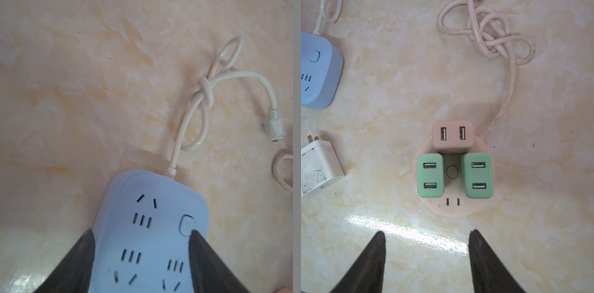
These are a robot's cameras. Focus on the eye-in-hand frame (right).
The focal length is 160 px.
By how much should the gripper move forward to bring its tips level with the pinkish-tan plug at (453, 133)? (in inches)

3.4 inches along the approach axis.

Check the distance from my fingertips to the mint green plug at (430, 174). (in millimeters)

70 millimeters, roughly.

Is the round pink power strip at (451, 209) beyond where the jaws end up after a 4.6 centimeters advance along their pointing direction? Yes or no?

Yes

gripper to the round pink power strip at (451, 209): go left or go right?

From what I can see, right.

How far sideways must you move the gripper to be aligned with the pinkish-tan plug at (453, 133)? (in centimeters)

Just about 2.6 centimeters right.

